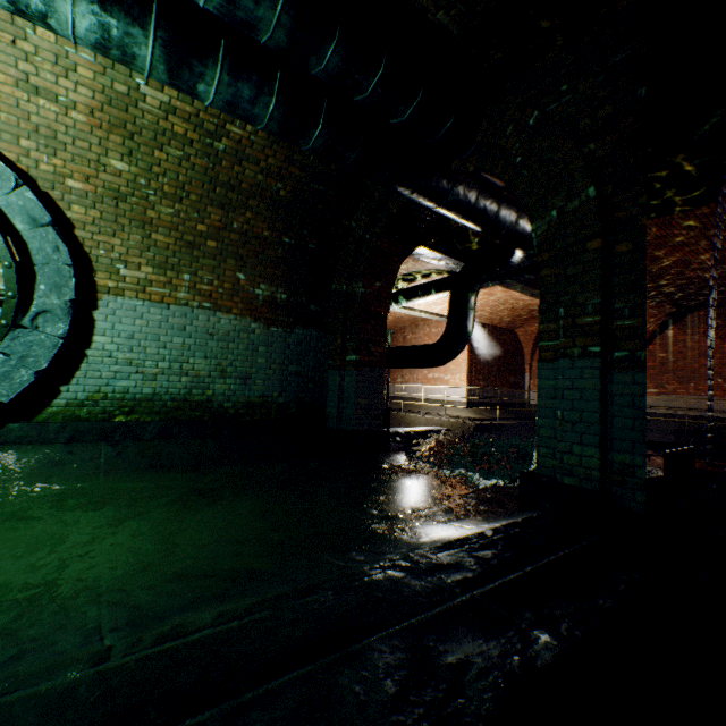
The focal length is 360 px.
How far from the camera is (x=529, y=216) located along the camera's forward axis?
12.5 feet

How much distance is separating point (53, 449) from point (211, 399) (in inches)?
73.9

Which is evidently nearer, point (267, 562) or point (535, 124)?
point (267, 562)

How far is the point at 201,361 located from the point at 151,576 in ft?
12.1

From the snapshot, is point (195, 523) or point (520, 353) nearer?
point (195, 523)

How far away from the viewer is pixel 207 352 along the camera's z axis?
5.46m

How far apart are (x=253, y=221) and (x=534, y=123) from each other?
3.92 meters

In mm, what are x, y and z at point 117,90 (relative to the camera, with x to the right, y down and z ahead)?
(-2733, -3036, 4039)

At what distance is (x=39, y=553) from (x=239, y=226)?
452cm

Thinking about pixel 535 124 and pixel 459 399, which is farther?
pixel 459 399

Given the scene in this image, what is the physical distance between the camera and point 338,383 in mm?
6340

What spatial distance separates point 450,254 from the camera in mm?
8656

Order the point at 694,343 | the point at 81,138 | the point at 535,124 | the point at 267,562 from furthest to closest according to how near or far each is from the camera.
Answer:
the point at 694,343 > the point at 81,138 > the point at 535,124 > the point at 267,562

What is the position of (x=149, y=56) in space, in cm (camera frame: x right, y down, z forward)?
(-173, -248, 293)

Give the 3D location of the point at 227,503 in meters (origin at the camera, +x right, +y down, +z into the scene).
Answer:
(-1.47, 1.52, 3.94)

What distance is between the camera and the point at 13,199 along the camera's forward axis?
3.96 metres

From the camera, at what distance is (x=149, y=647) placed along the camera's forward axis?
45.3 inches

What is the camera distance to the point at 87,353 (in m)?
4.63

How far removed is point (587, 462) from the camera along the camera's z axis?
3.05m

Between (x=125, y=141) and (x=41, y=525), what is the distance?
4.28 meters

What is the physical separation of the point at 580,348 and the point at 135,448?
515 cm

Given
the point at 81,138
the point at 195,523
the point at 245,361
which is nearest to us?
the point at 195,523

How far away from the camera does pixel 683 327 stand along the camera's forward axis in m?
14.4
